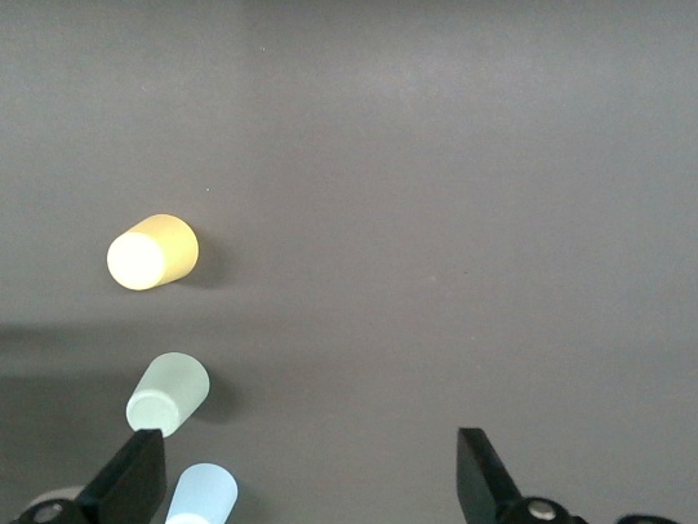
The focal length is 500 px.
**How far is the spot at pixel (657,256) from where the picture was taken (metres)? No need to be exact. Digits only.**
0.58

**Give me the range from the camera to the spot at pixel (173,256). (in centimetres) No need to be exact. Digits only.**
50

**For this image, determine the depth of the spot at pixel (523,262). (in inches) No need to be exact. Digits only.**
23

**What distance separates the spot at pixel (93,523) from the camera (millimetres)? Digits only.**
111

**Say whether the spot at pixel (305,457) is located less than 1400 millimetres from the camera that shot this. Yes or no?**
Yes.

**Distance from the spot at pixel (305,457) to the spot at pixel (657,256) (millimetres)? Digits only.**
480

